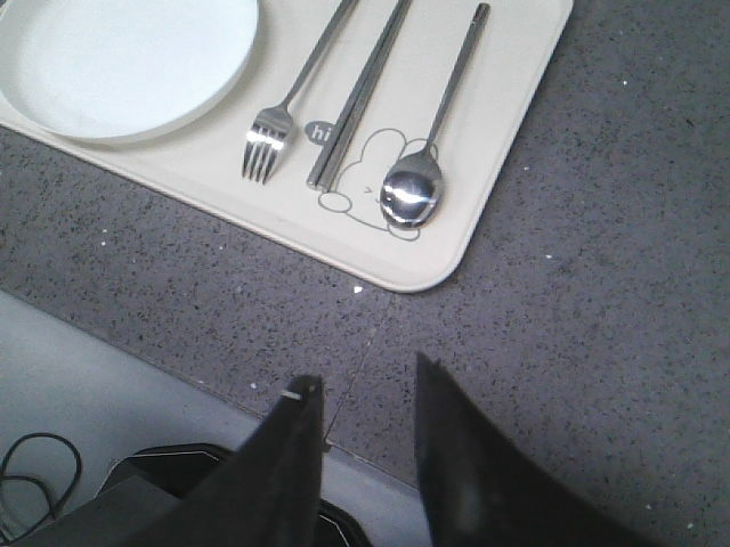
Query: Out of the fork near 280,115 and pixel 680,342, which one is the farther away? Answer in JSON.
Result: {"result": "fork near 280,115"}
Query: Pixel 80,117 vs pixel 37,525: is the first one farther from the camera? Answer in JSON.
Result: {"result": false}
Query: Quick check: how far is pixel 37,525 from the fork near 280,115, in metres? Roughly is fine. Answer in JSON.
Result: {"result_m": 1.09}
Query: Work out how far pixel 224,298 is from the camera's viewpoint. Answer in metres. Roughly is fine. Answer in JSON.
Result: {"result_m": 0.33}
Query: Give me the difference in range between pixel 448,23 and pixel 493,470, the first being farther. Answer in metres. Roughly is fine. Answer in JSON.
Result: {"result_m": 0.32}
